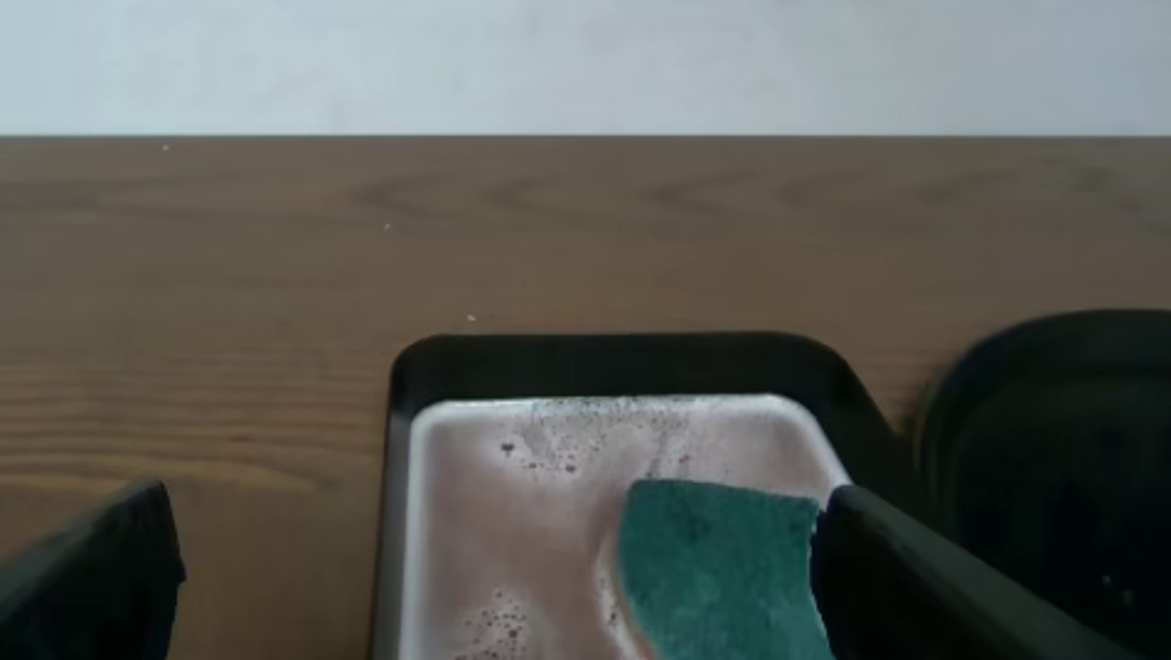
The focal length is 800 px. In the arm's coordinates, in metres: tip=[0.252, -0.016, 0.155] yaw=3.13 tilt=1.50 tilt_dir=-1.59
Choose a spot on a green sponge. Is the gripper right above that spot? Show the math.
Green sponge: pixel (726, 572)
Going straight down, the gripper lands: below the image
Error right in the image ≈ 0.077 m
Error up in the image ≈ 0.097 m
Image right, in the arm's axes = (cos(yaw), sin(yaw)) = (cos(3.13), sin(3.13)) = (-1.000, 0.012)
Image up, in the arm's axes = (-sin(yaw), cos(yaw)) = (-0.012, -1.000)
Move = error right × image right + error up × image up = 0.077 × (-1.000, 0.012) + 0.097 × (-0.012, -1.000) = (-0.078, -0.096) m
New position = tip + move = (0.252, -0.016) + (-0.078, -0.096) = (0.174, -0.112) m
Length of the move = √((-0.078)² + (-0.096)²) = 0.124 m
Lined up (within 0.02 m)? 0.124 ≥ 0.02, so no
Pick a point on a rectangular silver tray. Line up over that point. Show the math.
Rectangular silver tray: pixel (616, 360)
Going straight down, the gripper lands: below the image
Error right in the image ≈ 0.056 m
Error up in the image ≈ 0.204 m
Image right, in the arm's axes = (cos(yaw), sin(yaw)) = (cos(3.13), sin(3.13)) = (-1.000, 0.012)
Image up, in the arm's axes = (-sin(yaw), cos(yaw)) = (-0.012, -1.000)
Move = error right × image right + error up × image up = 0.056 × (-1.000, 0.012) + 0.204 × (-0.012, -1.000) = (-0.058, -0.203) m
New position = tip + move = (0.252, -0.016) + (-0.058, -0.203) = (0.194, -0.219) m
Length of the move = √((-0.058)² + (-0.203)²) = 0.211 m
Lined up before moving (within 0.02 m)? 0.211 ≥ 0.02, so no
